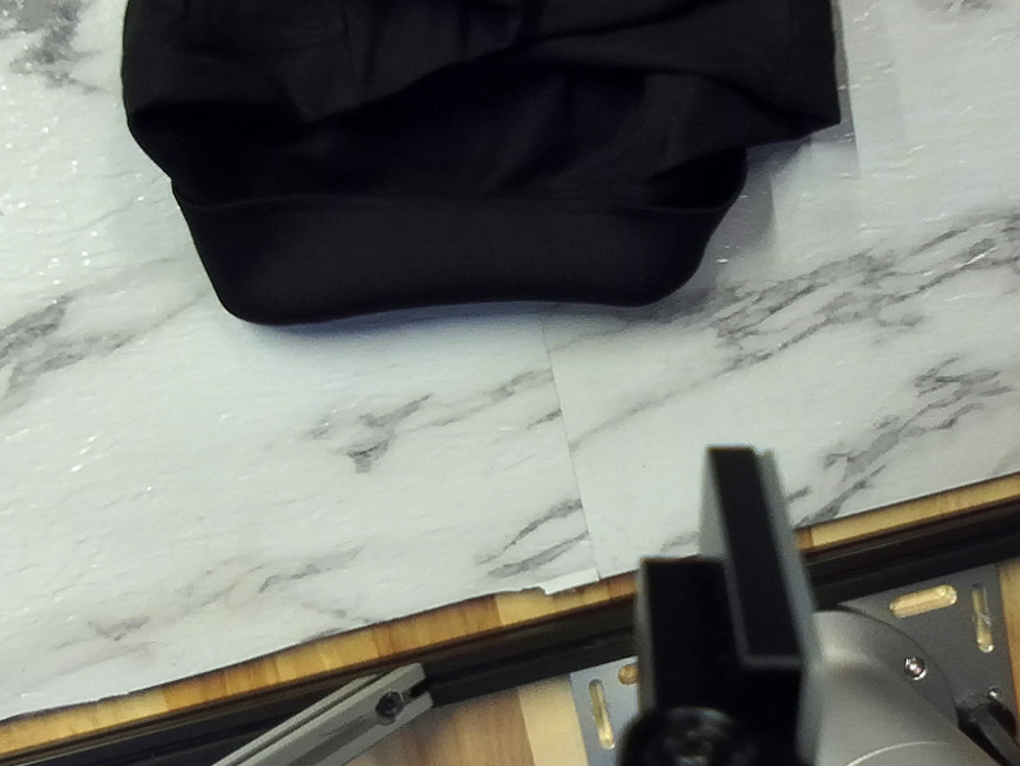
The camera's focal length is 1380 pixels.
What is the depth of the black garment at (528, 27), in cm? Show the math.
Real size ≈ 25.1 cm
Endpoints: (125, 50), (829, 11)
Apparent size = sqrt((829 - 125)^2 + (50 - 11)^2) = 705 px
Depth = focal length * real size / apparent size = 1380 * 25.1 / 705 = 49.1 cm
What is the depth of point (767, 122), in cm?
50.6
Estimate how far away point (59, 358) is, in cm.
50.5
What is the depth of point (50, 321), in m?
0.502
